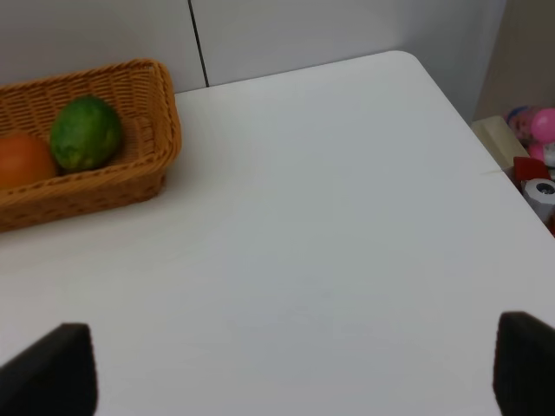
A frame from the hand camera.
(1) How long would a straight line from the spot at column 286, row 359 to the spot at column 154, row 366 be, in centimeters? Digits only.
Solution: 10.4
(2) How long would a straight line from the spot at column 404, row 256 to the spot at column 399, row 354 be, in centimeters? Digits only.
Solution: 9.7
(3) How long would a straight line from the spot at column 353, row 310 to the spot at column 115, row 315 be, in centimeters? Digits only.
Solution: 20.3
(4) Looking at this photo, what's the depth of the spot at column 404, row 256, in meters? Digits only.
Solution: 0.469
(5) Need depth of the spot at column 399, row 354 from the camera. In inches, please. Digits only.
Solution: 15.9
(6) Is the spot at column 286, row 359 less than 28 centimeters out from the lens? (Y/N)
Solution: N.
